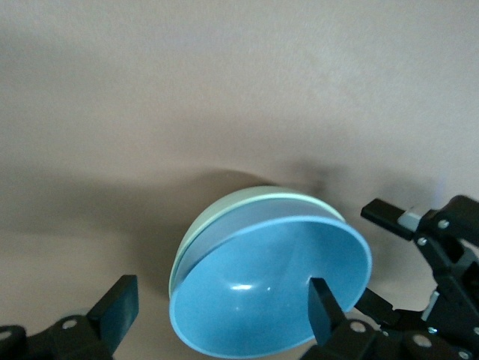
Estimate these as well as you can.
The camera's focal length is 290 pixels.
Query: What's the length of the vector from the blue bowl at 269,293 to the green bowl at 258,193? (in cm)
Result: 10.8 cm
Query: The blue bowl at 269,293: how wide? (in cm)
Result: 12.4 cm
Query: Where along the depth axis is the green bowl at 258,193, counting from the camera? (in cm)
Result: 19.0 cm
